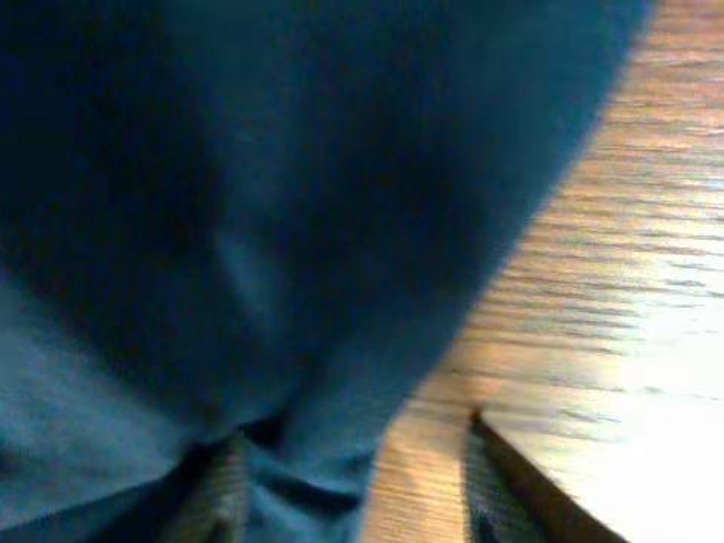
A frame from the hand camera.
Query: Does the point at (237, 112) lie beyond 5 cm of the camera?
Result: Yep.
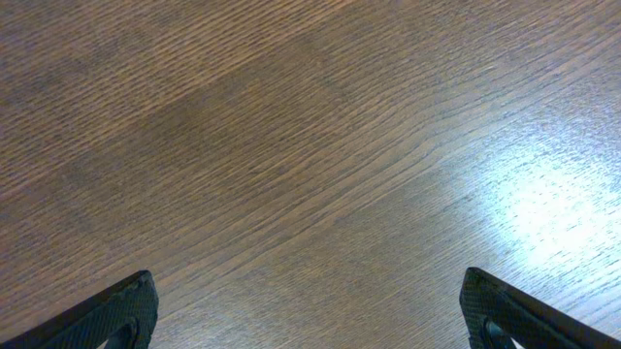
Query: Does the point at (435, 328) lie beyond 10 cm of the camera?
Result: Yep.
